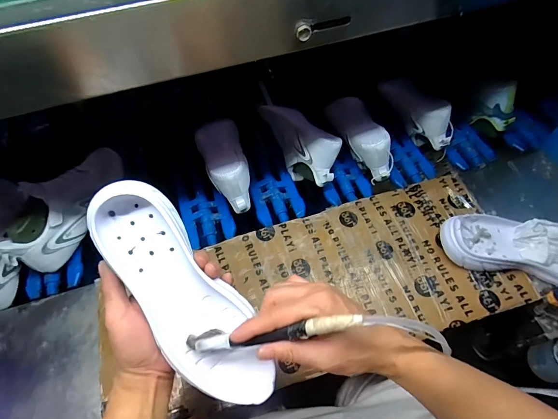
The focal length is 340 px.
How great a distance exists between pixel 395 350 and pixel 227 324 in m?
0.173

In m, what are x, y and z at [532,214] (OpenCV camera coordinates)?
(0.446, 0.009, 0.605)

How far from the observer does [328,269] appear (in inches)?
22.01

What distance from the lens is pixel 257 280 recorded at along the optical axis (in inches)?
21.73

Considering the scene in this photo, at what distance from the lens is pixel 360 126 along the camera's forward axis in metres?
0.687

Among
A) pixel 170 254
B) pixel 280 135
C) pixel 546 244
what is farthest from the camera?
pixel 280 135

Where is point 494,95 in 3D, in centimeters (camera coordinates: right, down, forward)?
(43.9, -23.2, 69.9)

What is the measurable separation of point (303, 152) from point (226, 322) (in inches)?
14.67

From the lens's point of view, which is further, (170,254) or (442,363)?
(170,254)

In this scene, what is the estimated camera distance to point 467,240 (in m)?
0.554

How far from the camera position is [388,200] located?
0.627m

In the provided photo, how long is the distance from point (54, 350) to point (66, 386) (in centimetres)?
5.7

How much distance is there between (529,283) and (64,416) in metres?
0.707

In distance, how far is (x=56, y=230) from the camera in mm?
571

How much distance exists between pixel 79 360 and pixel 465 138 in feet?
2.730

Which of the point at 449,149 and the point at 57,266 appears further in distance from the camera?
the point at 449,149

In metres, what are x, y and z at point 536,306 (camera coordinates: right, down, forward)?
(0.434, 0.164, 0.579)

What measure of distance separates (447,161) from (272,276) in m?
0.468

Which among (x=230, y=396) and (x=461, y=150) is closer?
(x=230, y=396)

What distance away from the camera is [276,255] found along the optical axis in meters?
0.573

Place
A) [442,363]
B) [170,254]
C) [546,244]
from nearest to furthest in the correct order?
[442,363]
[170,254]
[546,244]

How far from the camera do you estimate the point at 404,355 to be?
31.2 cm

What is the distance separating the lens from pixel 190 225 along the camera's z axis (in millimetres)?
655
